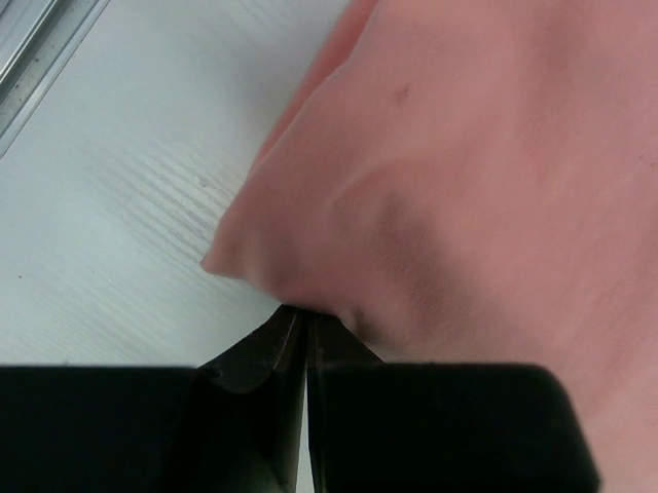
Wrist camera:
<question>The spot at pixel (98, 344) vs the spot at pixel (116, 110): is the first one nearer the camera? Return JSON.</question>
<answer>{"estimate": false}</answer>
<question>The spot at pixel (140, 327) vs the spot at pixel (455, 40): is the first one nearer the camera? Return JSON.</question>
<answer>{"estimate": false}</answer>
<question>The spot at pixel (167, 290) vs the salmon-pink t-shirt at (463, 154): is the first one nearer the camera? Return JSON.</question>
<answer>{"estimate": false}</answer>
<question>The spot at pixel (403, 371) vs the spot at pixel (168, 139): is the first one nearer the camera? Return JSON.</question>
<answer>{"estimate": true}</answer>
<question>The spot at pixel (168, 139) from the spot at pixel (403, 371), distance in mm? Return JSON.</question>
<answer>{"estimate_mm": 118}</answer>
